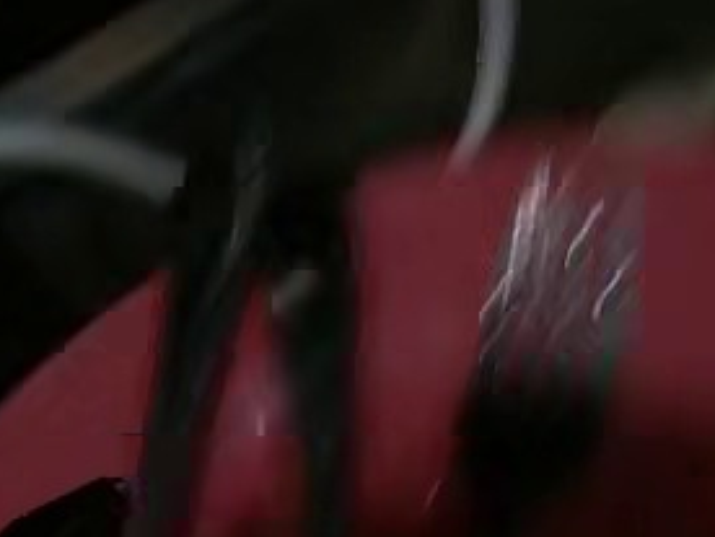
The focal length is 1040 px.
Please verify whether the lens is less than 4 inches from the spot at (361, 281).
Nope.
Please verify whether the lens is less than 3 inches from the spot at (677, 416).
Nope.
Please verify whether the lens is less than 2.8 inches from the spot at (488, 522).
Nope.
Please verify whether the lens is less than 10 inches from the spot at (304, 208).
Yep.
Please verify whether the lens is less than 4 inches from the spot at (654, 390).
Nope.
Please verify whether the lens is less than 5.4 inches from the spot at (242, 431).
Nope.
